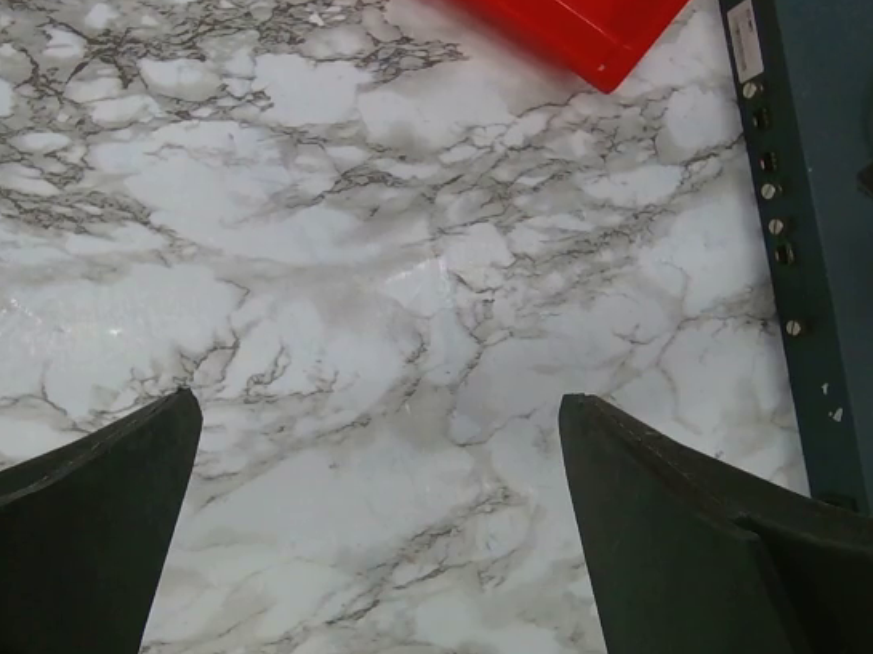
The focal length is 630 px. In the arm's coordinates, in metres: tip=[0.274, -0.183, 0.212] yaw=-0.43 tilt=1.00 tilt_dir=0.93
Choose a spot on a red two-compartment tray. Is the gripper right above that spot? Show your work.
Red two-compartment tray: pixel (620, 28)
Going straight down, the gripper lands at: (287, 400)
Error right in the picture ~ 0.192 m
Error up in the picture ~ 0.222 m
Picture right, in the arm's axes = (cos(yaw), sin(yaw)) = (cos(-0.43), sin(-0.43)) = (0.909, -0.417)
Picture up, in the arm's axes = (-sin(yaw), cos(yaw)) = (0.417, 0.909)
Move = error right * picture right + error up * picture up = 0.192 * (0.909, -0.417) + 0.222 * (0.417, 0.909) = (0.267, 0.122) m
Goal = tip + move = (0.274, -0.183) + (0.267, 0.122) = (0.541, -0.061) m
Length of the move = sqrt(0.267**2 + 0.122**2) = 0.294 m
Lined up (within 0.02 m)? 0.294 >= 0.02, so no
